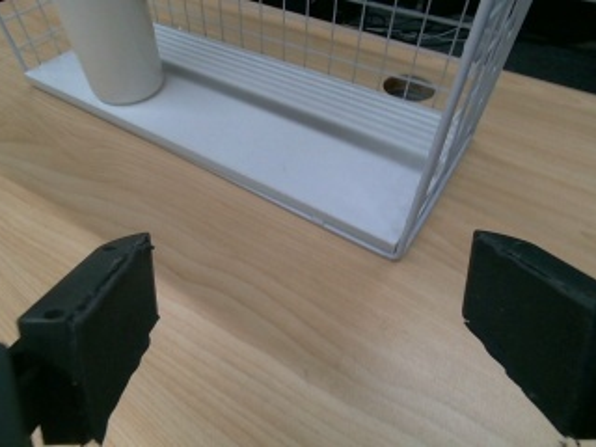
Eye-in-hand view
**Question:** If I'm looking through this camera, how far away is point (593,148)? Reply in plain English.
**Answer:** I'd say 34.6 cm.

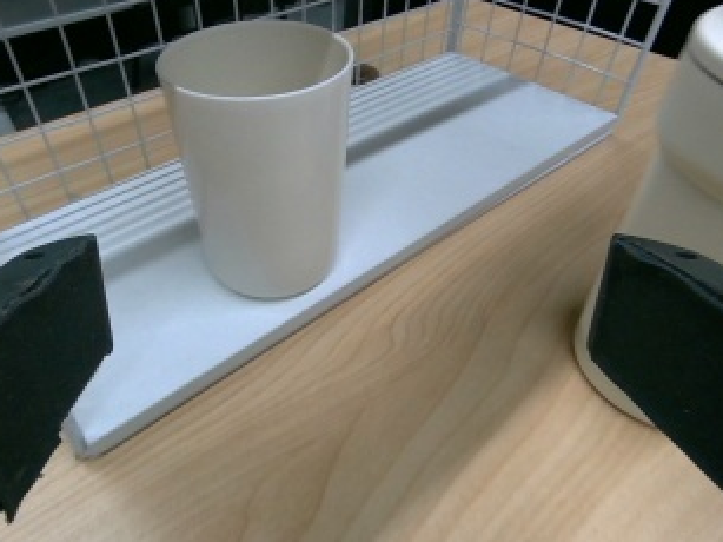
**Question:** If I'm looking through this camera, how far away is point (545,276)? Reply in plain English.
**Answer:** I'd say 27.5 cm.

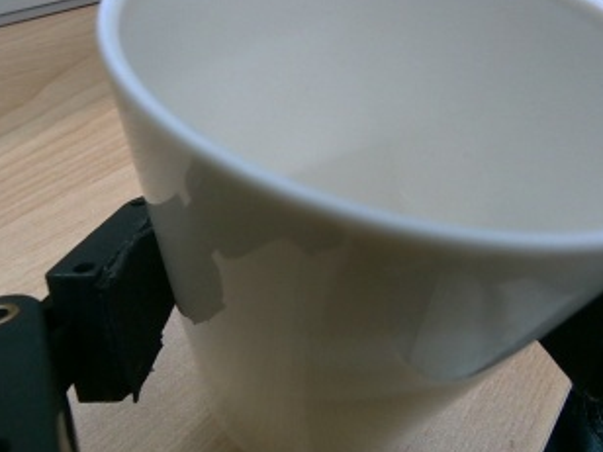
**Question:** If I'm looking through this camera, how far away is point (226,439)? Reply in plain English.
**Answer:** I'd say 11.2 cm.

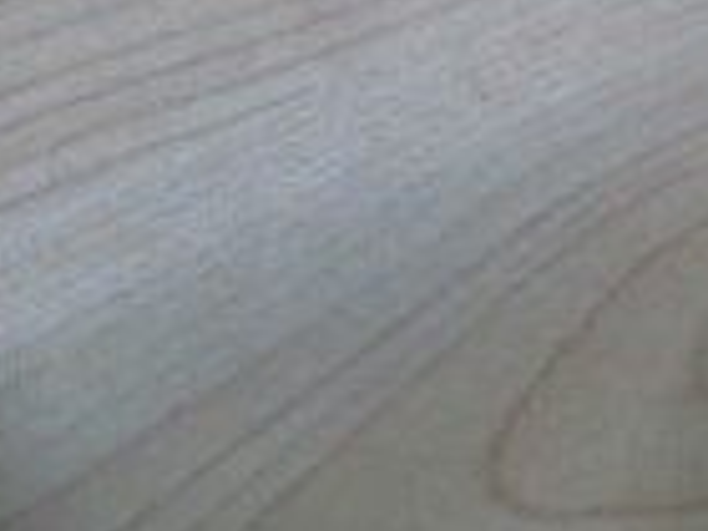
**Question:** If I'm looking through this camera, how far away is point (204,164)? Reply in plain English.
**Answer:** I'd say 10.9 cm.

